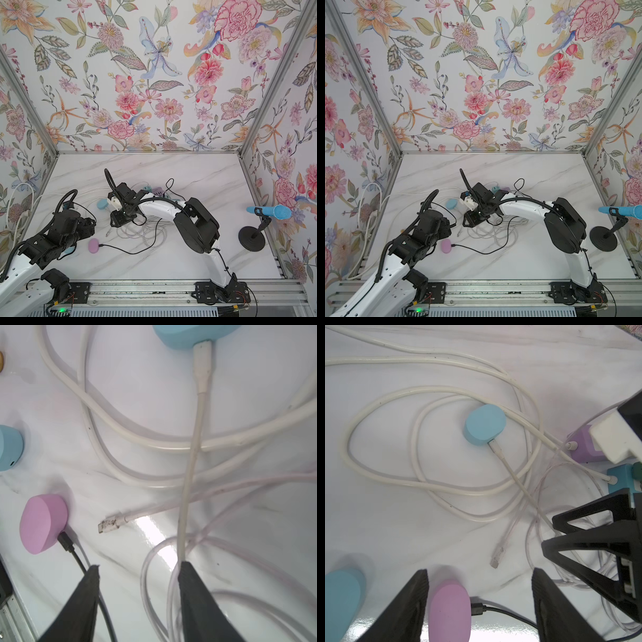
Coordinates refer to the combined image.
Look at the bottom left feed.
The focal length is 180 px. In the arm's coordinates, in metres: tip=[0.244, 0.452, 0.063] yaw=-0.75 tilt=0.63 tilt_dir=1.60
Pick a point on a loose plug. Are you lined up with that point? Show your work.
Loose plug: pixel (109, 523)
Going straight down, the gripper lands at: (161, 546)
Gap right in the image ≈ -0.046 m
Gap up in the image ≈ 0.012 m
Image right, in the arm's axes = (cos(yaw), sin(yaw)) = (cos(-0.75), sin(-0.75)) = (0.732, -0.682)
Image up, in the arm's axes = (-sin(yaw), cos(yaw)) = (0.682, 0.732)
Move = gap right · image right + gap up · image up = -0.046 · (0.732, -0.682) + 0.012 · (0.682, 0.732) = (-0.025, 0.040) m
Goal = tip + move = (0.244, 0.452) + (-0.025, 0.040) = (0.219, 0.492) m
Distance to move = √((-0.025)² + 0.040²) = 0.047 m
Lined up (within 0.02 m)? 0.047 ≥ 0.02, so no
